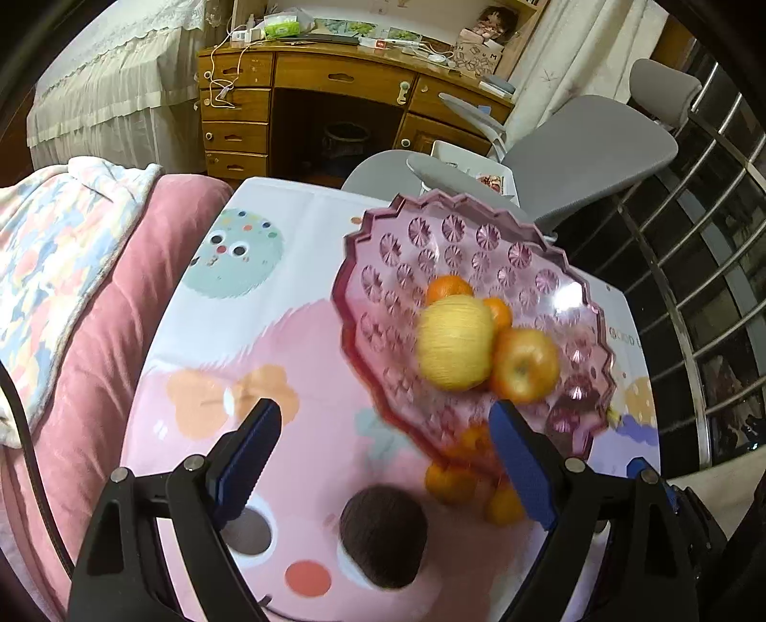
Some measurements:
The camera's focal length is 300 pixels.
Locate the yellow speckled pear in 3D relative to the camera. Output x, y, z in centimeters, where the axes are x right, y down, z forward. (5.3, 0.3, 20.8)
